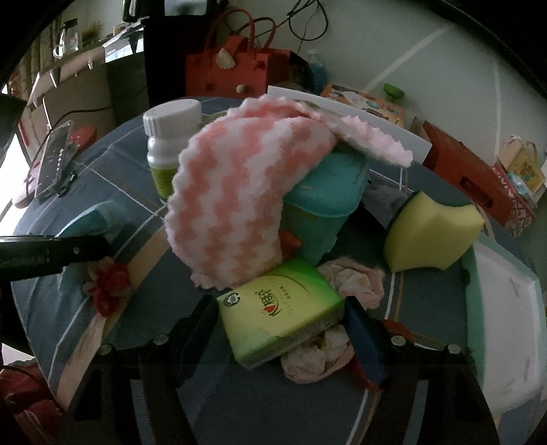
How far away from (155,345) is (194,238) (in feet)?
0.18

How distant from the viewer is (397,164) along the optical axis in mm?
111

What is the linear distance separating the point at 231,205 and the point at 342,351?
0.10 meters

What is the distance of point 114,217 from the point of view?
4.89 inches

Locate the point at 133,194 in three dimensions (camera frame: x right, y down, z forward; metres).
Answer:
(-0.168, -0.055, 0.201)

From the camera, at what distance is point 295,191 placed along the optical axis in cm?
10.3

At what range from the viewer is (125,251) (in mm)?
158

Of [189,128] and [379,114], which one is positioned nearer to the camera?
[189,128]

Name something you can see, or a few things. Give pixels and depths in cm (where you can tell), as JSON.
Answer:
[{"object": "yellow sponge", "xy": [431, 233], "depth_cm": 12.8}, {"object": "teal box", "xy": [325, 205], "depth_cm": 10.3}, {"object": "white bin", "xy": [506, 325]}, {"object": "pink-and-white wavy cloth", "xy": [232, 192], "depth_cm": 8.9}, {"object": "red bag", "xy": [232, 68], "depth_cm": 41.1}, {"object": "green tissue pack", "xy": [280, 318], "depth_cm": 10.3}]

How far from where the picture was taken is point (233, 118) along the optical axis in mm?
89

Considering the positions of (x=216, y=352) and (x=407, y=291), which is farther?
(x=407, y=291)

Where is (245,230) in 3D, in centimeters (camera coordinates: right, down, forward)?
(-1.5, -0.5, 9.9)

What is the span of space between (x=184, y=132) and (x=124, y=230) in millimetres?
114

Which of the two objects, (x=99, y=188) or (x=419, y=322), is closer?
(x=419, y=322)

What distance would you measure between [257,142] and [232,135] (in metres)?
0.01

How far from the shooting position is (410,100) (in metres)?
0.48

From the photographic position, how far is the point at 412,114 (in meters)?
0.51

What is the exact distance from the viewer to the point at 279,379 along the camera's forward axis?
117 mm
